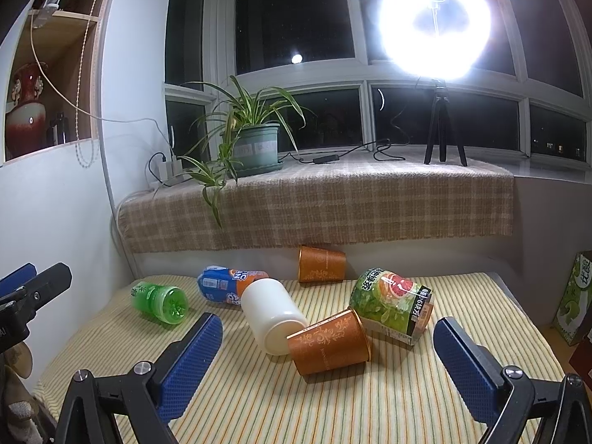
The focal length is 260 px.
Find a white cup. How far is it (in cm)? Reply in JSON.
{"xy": [274, 317], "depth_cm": 28.8}
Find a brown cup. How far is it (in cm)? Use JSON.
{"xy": [336, 342], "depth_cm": 26.1}
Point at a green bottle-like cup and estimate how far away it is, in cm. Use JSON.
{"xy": [165, 302], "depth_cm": 34.6}
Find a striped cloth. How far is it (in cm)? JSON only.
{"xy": [389, 423], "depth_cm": 20.6}
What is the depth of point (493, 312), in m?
0.332
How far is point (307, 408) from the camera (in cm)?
23.3
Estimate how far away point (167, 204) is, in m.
0.481
